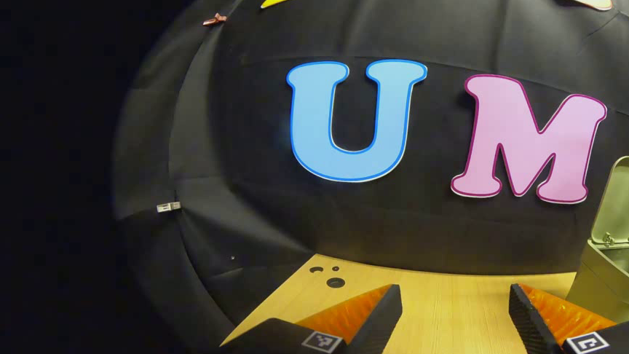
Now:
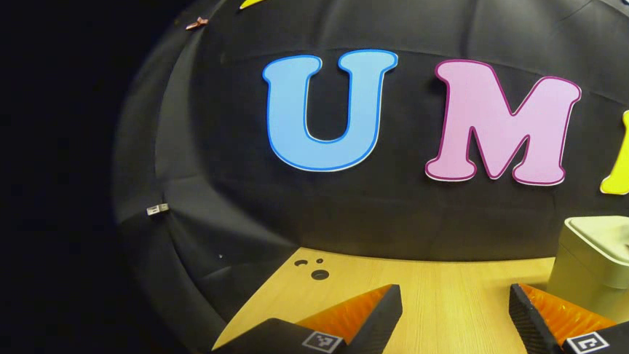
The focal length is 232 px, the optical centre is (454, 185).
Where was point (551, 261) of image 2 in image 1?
[570, 278]
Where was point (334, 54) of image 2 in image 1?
[361, 62]
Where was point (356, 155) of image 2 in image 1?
[381, 167]
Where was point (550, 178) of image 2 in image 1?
[572, 196]
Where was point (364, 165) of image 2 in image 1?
[389, 178]
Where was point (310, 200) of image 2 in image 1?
[331, 209]
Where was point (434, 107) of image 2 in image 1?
[462, 122]
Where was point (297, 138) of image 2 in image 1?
[321, 146]
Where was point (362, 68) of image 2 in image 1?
[390, 78]
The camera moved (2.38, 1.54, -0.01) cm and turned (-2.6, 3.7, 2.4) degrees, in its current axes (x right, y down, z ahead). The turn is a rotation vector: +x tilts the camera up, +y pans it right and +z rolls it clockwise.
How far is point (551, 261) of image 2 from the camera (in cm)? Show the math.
In image 1: (570, 278)
Lens distortion: too large to triangulate
Depth ≈ 68.7 cm
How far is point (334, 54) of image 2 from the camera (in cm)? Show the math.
In image 1: (361, 62)
Lens distortion: too large to triangulate
Depth ≈ 38.8 cm
